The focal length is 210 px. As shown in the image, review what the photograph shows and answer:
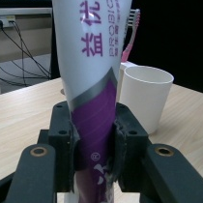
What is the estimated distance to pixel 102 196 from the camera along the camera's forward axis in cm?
8.3

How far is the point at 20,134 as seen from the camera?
32.1cm

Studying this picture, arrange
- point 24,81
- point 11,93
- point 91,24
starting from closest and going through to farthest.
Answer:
point 91,24 → point 11,93 → point 24,81

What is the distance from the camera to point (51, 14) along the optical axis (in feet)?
5.72

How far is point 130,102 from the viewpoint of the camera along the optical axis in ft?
1.10

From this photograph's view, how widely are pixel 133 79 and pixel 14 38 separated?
4.929 feet

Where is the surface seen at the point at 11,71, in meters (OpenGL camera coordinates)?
(-0.979, 0.335, -2.194)

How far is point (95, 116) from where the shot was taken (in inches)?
2.71

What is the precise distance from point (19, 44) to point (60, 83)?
1.29 metres

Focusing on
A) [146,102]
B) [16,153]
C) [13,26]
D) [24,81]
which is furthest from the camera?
[24,81]

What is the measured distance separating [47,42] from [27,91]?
1.48 meters

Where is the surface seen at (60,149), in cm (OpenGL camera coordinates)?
(-1.4, -1.6, -6.8)

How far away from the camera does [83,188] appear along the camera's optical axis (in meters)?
0.08

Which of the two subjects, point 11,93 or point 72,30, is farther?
point 11,93

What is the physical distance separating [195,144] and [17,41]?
5.137 ft

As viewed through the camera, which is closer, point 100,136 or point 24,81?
point 100,136

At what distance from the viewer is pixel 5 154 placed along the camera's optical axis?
0.911ft

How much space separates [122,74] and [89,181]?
0.31 metres

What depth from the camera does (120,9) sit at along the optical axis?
71 millimetres

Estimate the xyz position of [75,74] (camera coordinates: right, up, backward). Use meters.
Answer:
(-0.008, 0.009, -0.067)

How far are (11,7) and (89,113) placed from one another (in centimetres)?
157.7

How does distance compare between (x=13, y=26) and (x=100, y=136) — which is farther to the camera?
(x=13, y=26)

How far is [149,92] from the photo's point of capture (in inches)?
12.46
